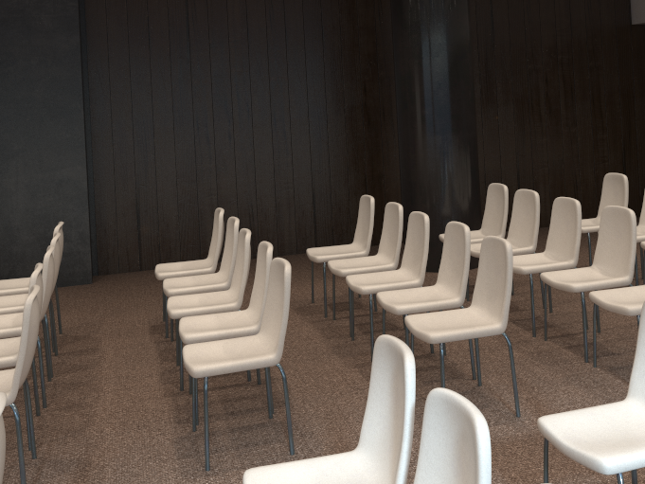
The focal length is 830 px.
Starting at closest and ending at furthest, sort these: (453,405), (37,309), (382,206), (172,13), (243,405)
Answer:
(453,405) → (37,309) → (243,405) → (172,13) → (382,206)

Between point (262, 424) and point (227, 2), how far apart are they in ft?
18.2

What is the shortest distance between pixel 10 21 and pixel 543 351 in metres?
5.88

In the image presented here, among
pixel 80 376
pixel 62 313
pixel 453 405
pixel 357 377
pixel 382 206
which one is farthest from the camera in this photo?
pixel 382 206

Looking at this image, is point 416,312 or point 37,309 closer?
point 37,309

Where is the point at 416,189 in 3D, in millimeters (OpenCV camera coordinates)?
(910, -503, 8081)

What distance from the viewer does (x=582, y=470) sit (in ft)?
12.9

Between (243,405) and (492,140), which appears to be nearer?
(243,405)

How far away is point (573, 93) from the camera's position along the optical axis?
10.1 metres

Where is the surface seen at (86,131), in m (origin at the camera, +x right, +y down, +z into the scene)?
(-2.48, -1.16, 8.78)

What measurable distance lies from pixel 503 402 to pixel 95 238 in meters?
5.47

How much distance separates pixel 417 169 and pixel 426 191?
0.77ft

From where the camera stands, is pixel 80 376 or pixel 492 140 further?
pixel 492 140

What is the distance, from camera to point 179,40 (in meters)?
8.83

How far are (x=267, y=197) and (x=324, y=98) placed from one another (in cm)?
129

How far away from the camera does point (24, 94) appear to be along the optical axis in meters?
8.18

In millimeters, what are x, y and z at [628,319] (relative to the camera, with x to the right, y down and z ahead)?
(2228, 557, 6173)

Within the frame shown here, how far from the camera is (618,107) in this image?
1027cm

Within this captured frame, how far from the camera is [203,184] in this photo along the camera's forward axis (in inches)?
360

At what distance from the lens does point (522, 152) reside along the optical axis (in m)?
10.0

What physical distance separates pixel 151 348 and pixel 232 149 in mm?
3383

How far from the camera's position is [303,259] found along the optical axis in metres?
9.22

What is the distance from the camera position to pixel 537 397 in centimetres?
482
